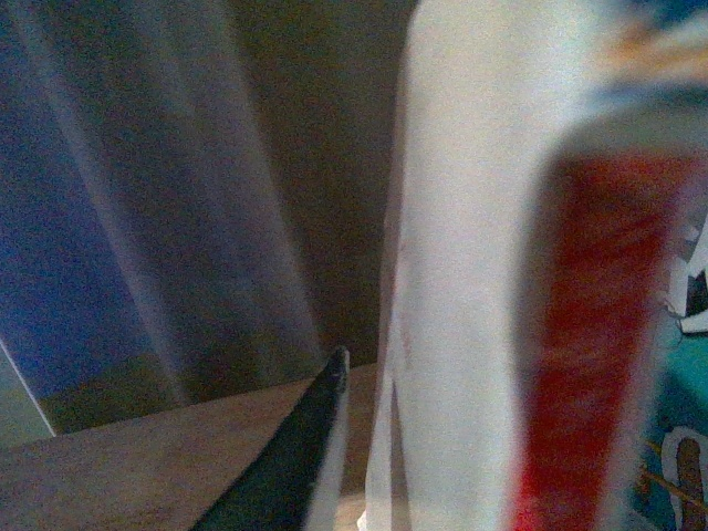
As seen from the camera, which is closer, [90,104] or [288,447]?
[288,447]

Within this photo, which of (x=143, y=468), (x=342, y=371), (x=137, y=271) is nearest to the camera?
(x=342, y=371)

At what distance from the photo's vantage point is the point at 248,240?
41.2cm

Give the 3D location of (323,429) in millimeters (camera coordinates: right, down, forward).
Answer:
(-5, 27, 76)

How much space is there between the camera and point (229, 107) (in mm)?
374

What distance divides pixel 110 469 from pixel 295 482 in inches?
12.74

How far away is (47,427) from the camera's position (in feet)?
1.461

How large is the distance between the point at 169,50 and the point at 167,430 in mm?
305

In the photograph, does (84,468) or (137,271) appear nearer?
(84,468)

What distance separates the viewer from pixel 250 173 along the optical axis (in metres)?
0.393

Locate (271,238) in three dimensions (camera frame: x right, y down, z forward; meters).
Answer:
(-0.077, -0.031, 0.413)

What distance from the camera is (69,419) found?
445 millimetres

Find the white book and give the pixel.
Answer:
(476, 277)

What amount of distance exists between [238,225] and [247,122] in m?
0.091

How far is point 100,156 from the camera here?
37.4 cm

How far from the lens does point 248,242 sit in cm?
41.3

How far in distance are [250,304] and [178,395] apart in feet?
0.405

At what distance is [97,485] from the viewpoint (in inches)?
12.03
